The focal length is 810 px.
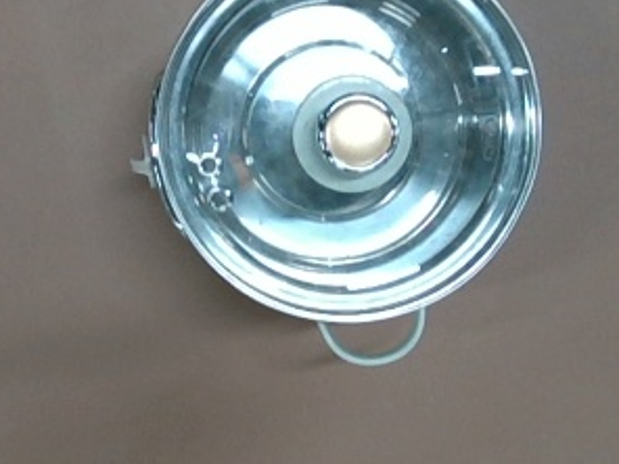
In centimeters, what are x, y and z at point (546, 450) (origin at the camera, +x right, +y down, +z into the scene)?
(19.3, 17.9, 68.6)

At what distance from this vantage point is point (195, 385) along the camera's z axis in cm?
65.8

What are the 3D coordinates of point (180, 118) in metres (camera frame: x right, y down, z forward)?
(-0.084, -0.074, 0.518)

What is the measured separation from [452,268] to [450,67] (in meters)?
0.137

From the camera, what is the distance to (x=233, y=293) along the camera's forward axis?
25.65 inches

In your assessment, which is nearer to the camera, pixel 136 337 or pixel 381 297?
pixel 381 297

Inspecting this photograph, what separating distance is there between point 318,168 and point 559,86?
0.270 m

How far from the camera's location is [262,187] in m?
0.586

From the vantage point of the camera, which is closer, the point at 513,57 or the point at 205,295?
the point at 513,57

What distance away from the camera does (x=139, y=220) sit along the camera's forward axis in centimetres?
63.9

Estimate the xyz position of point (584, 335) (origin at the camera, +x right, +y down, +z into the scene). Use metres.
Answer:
(0.221, 0.083, 0.676)

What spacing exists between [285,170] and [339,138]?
120 mm

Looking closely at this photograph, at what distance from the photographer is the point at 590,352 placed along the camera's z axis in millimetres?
678

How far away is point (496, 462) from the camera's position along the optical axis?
0.684 m

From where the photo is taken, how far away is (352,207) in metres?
0.593

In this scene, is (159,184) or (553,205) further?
(553,205)

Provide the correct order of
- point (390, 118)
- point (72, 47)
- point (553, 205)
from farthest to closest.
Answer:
1. point (553, 205)
2. point (72, 47)
3. point (390, 118)

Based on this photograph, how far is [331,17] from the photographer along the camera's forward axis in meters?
0.571

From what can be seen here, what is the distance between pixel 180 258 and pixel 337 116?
0.236 meters

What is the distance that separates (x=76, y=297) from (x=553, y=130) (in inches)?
15.87

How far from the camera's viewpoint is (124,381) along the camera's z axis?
2.145ft

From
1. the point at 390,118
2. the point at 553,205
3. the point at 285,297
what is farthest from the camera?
the point at 553,205

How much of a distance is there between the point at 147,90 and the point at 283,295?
0.706 ft
